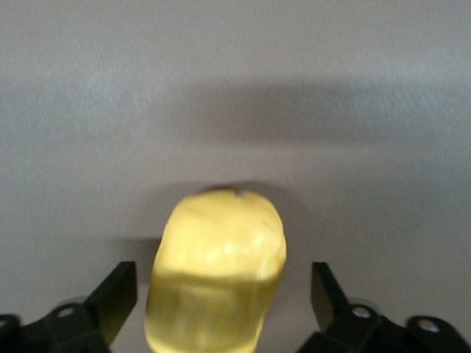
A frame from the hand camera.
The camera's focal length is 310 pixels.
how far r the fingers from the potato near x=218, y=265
About 4.1 cm
